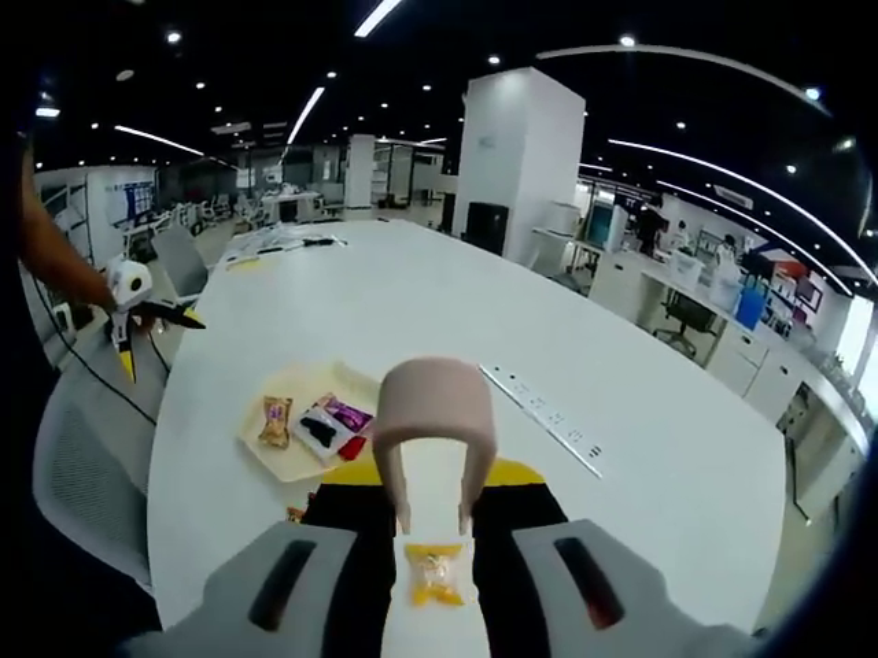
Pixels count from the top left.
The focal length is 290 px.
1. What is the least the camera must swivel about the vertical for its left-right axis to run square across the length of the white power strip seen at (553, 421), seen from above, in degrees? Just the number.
36
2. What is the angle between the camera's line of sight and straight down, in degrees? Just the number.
61
